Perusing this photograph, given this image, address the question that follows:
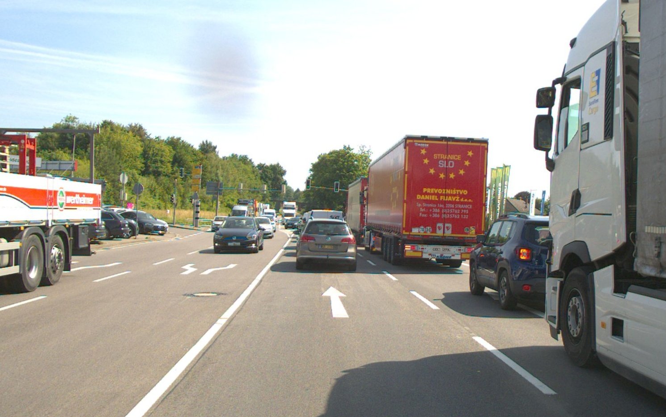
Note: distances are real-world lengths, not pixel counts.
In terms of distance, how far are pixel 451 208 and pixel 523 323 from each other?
11522mm

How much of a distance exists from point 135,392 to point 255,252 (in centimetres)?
2340

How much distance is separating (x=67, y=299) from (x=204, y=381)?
7270mm

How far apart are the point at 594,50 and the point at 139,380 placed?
562 centimetres

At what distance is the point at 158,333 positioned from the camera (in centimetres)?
944

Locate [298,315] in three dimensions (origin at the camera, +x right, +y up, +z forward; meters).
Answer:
(-0.53, -1.56, 11.05)

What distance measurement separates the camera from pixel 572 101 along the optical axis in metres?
8.67

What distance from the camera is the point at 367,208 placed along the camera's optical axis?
35888mm

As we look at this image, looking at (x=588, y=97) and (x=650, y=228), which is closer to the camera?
(x=650, y=228)

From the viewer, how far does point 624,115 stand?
260 inches

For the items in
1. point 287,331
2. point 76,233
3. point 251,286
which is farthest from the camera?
point 76,233

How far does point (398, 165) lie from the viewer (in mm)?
23791

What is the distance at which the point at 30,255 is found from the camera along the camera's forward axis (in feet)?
46.0

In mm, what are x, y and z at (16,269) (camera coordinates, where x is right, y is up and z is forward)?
(-5674, -1041, 13154)

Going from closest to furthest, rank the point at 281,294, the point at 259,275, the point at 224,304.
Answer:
the point at 224,304
the point at 281,294
the point at 259,275

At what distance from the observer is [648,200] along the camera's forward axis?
20.0 feet

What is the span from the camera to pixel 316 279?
17558mm

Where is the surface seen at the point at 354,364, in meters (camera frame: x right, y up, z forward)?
(0.23, -1.56, 7.55)

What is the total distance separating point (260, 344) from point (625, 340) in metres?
4.15

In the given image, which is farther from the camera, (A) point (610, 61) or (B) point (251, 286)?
(B) point (251, 286)

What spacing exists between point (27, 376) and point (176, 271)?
12677 millimetres

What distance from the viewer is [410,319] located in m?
10.8

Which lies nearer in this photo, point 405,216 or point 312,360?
point 312,360
